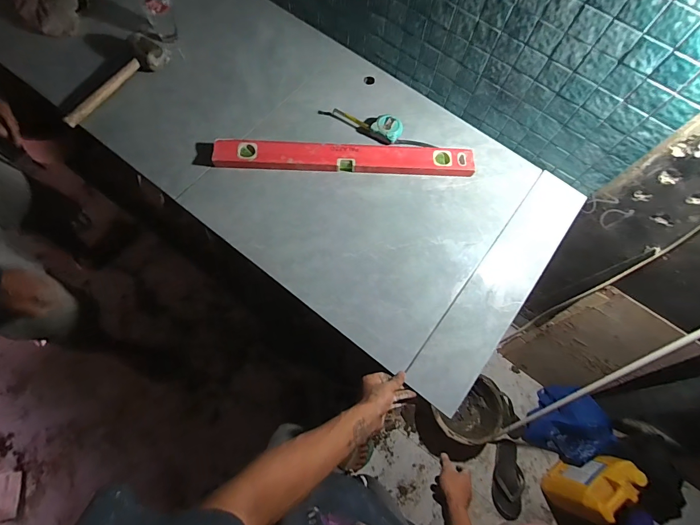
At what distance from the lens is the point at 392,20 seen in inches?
31.15

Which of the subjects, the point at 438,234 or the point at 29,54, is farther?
the point at 29,54

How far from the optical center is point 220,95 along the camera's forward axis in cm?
86.9

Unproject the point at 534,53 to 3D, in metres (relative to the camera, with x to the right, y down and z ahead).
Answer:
(0.344, -0.389, 0.668)

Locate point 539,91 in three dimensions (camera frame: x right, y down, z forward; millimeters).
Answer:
(377, -341, 713)

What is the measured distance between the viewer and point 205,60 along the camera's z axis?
900 mm

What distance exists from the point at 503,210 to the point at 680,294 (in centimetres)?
56.8

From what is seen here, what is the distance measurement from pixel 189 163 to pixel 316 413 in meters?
1.001

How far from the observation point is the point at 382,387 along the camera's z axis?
616 millimetres

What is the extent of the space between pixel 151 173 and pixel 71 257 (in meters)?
0.889

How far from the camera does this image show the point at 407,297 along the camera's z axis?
0.718 m

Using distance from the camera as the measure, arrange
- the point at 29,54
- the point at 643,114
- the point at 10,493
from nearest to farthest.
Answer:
the point at 643,114
the point at 29,54
the point at 10,493

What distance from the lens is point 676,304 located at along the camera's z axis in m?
0.954

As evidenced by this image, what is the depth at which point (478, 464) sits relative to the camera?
54.81 inches

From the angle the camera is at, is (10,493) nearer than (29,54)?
No

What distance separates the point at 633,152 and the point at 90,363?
1.720 metres

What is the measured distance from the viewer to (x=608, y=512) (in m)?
1.118

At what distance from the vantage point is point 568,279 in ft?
3.488

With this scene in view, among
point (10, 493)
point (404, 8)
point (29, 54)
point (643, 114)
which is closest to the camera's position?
point (643, 114)

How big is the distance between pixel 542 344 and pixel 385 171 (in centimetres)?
98.5

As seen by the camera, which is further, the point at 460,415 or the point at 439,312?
the point at 460,415

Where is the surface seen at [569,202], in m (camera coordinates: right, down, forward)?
(0.495, -0.135, 0.809)

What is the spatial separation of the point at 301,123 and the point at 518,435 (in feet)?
4.666
